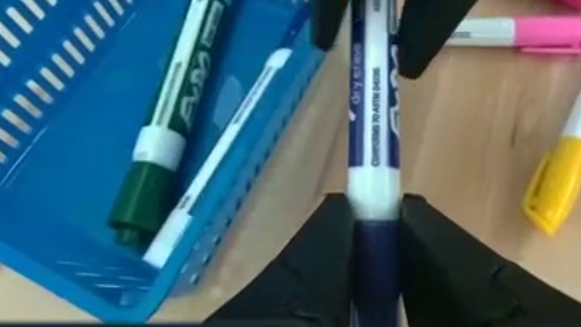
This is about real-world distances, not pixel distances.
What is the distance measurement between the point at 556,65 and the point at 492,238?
8.2 centimetres

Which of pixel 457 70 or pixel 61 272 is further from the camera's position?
pixel 457 70

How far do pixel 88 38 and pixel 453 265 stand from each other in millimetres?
195

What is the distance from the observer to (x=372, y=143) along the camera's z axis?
10.3cm

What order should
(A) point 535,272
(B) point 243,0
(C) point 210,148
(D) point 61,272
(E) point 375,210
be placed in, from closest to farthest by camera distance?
(E) point 375,210, (D) point 61,272, (A) point 535,272, (C) point 210,148, (B) point 243,0

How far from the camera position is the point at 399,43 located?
0.357 feet

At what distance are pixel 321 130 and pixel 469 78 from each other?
65mm

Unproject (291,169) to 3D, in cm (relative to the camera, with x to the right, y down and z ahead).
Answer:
(0.1, 0.2, 19.8)

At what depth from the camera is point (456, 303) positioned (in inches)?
2.74

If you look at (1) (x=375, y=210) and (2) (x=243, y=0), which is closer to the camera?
(1) (x=375, y=210)

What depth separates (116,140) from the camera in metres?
0.210

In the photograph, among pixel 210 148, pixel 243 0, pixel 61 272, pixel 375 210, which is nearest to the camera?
pixel 375 210

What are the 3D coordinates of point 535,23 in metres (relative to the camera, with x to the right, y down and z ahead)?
(0.101, -0.058, 0.201)

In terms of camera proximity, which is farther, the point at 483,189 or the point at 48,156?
the point at 48,156

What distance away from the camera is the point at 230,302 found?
0.065 m

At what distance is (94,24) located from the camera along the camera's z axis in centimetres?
22.1

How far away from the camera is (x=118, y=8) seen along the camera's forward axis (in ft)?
0.748

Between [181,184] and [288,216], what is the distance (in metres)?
0.042

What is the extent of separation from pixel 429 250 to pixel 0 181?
0.593ft

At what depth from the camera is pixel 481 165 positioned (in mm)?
191

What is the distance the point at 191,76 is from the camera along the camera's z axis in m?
0.198

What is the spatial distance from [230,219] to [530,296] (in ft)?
0.433

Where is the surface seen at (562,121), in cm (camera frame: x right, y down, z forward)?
(10.8, -1.7, 19.5)
